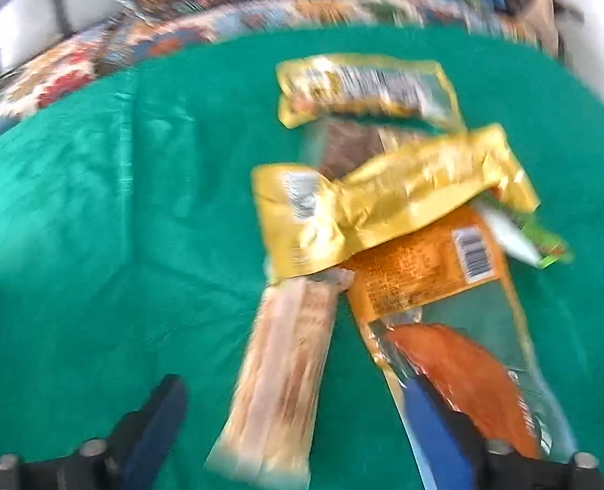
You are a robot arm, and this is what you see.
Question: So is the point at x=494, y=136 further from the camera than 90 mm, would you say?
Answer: yes

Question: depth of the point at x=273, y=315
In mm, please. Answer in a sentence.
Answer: Looking through the camera, the point at x=273, y=315 is about 150 mm away.

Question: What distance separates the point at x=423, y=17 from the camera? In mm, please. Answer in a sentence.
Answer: The point at x=423, y=17 has a depth from the camera of 645 mm.

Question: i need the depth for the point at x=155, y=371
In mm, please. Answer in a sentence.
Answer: The distance from the camera to the point at x=155, y=371 is 151 mm.

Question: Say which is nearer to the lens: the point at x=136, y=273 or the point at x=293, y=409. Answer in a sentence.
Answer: Out of the point at x=136, y=273 and the point at x=293, y=409, closest to the camera is the point at x=293, y=409.

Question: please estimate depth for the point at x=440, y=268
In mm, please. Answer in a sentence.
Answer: Along the camera's viewing axis, the point at x=440, y=268 is 167 mm out.

